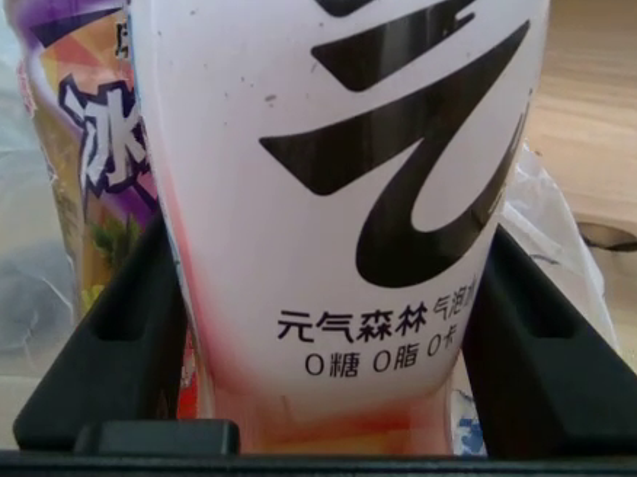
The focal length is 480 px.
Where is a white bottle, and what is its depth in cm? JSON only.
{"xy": [338, 67], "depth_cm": 5.8}
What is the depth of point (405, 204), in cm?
6.9
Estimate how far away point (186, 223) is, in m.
0.074
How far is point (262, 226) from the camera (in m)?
0.069
